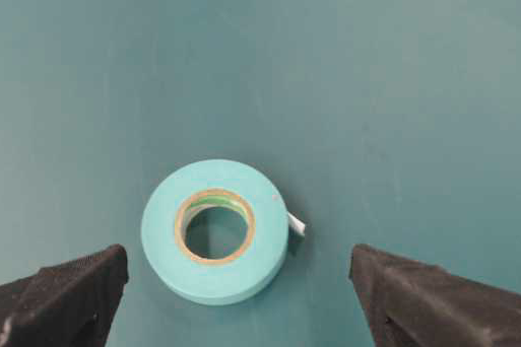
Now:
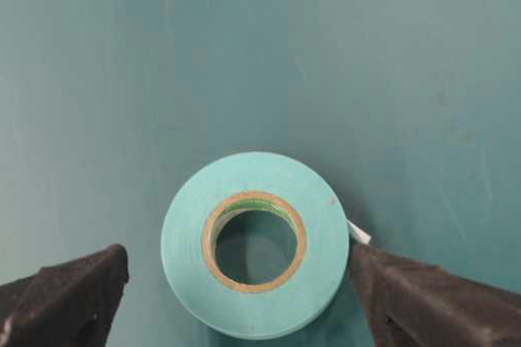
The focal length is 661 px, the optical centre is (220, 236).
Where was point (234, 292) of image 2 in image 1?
[198, 265]
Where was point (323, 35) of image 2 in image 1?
[272, 72]
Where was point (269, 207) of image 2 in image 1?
[228, 203]
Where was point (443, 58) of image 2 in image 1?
[364, 92]
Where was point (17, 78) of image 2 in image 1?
[27, 101]
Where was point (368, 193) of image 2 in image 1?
[305, 193]
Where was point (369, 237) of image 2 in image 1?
[304, 227]
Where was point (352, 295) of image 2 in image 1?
[292, 271]
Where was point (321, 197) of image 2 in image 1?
[267, 193]
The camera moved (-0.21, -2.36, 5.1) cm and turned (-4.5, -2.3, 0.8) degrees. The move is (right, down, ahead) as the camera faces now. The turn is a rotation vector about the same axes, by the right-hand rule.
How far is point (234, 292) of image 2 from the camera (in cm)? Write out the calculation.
Same point in image 1: (198, 265)
Lens distortion: small
Without the rotation = (198, 265) rotated by (4.5, 2.3, -0.8) degrees = (225, 213)
Shift in y = 213 − 292 = -79 px
Pixels from centre = 213 − 236 = -23 px
Depth = (focal length × move down − pixels from centre × move ahead) / shift = (661 × (-2.36) − (-23) × 5.1) / (-79) = (-1559.96 − (-117.3)) / (-79) = -1442.66 / (-79) = 18.3 cm
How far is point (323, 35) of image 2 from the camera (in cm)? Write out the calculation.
Same point in image 1: (272, 72)
Lens distortion: small
Without the rotation = (272, 72) rotated by (4.5, 2.3, -0.8) degrees = (298, 14)
Shift in x = 298 − 323 = -25 px
Pixels from centre = 298 − 220 = 78 px
Depth = (focal length × move right − pixels from centre × move ahead) / shift = (661 × (-0.21) − 78 × 5.1) / (-25) = (-138.81 − 397.8) / (-25) = -536.61 / (-25) = 21.5 cm
